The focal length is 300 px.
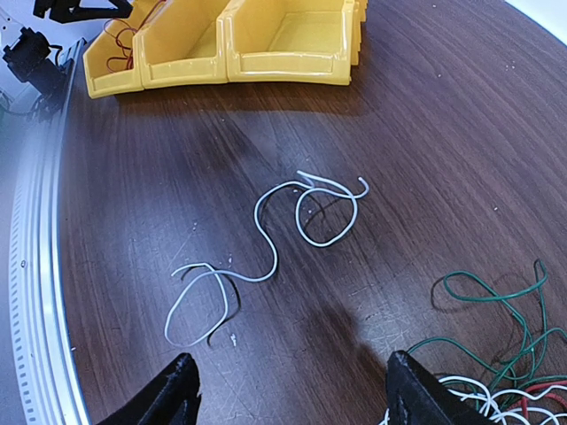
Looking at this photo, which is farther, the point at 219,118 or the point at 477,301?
the point at 219,118

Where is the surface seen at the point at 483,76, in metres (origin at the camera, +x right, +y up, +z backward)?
(0.204, 0.140, -0.246)

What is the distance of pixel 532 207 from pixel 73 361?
0.443 metres

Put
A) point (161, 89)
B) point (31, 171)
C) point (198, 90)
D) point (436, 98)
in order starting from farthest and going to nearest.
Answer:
point (31, 171)
point (161, 89)
point (198, 90)
point (436, 98)

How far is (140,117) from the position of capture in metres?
0.332

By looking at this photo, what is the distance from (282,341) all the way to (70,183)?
0.331 m

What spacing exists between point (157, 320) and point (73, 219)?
18.0cm

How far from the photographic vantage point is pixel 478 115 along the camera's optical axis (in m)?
0.230

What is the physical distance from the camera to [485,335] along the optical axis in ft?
0.537

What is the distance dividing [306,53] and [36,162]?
1.496 ft

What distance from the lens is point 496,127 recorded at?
0.725 ft

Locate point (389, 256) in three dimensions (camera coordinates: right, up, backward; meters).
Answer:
(0.072, -0.032, -0.203)

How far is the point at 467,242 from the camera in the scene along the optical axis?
19.2cm

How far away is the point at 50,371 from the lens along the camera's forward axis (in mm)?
221

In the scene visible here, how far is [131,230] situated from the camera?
10.39 inches

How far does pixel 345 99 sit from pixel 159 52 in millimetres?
233

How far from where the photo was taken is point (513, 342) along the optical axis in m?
0.155

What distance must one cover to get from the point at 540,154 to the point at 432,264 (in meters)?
0.154

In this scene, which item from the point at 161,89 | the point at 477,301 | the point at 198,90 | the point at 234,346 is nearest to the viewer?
the point at 477,301

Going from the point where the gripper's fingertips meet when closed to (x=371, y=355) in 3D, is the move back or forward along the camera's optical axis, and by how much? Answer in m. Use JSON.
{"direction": "forward", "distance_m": 0.087}

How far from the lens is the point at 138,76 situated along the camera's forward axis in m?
0.305

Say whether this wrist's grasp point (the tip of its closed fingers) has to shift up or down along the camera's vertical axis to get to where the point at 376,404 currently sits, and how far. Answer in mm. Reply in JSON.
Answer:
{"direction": "down", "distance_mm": 73}

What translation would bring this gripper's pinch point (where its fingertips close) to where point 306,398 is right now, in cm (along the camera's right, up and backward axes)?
(1.1, -7.3, -8.4)

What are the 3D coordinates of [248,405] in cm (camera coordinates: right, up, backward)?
(-2.8, -13.8, -18.1)

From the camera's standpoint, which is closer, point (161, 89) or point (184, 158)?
point (184, 158)

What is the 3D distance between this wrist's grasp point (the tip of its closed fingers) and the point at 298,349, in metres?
0.108

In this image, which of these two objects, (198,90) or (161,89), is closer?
(198,90)
